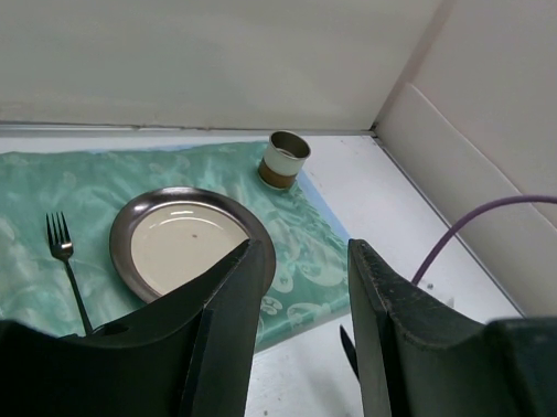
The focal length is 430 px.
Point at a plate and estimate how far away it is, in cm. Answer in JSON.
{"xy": [173, 232], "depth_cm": 60.0}
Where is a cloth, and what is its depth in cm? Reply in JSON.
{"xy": [13, 280], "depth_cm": 46.4}
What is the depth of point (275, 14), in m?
0.740
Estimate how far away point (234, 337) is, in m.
0.102
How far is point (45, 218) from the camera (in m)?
0.529
